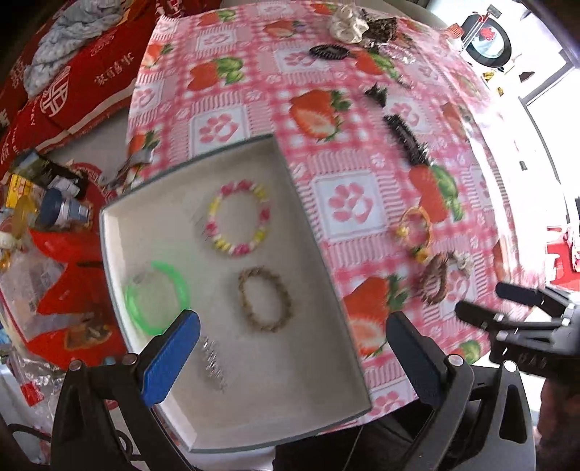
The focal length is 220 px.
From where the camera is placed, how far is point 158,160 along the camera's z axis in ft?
0.74

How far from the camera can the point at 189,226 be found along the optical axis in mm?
210

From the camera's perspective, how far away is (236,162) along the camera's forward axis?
0.21 m

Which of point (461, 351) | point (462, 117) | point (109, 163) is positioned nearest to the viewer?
point (461, 351)

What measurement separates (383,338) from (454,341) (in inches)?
4.58

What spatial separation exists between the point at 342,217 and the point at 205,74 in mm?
291

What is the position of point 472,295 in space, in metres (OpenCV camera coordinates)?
(0.244, 0.065, 0.227)

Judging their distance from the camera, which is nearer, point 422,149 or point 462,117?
point 422,149

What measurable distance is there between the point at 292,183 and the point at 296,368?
0.18m

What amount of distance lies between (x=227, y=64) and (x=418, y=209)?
33.9 centimetres

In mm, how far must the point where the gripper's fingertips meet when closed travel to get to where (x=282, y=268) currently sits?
82

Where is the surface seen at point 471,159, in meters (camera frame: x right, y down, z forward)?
(0.285, -0.140, 0.250)

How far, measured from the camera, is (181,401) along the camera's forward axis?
0.19 metres

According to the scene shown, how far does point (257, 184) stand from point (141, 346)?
213 millimetres

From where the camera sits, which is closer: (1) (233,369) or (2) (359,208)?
(1) (233,369)

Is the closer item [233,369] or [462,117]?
[233,369]

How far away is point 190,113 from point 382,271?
303mm

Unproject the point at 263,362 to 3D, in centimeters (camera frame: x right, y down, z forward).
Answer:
(-2.8, 11.3, 19.9)

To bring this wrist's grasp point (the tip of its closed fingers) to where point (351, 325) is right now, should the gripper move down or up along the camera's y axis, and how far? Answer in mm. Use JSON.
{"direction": "down", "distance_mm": 46}

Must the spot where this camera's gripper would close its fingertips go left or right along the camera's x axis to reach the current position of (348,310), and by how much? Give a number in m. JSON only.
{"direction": "right", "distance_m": 0.057}

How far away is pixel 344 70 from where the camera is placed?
0.827ft

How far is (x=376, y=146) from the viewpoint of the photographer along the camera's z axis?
0.24 m

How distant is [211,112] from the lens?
23.2 centimetres

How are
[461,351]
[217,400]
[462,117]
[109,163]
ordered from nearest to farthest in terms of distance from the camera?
[217,400] < [461,351] < [462,117] < [109,163]

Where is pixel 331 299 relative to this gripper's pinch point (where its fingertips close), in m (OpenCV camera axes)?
(0.035, 0.011, 0.062)

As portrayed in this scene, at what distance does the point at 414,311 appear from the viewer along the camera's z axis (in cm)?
22.1

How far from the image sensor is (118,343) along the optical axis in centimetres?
34.0
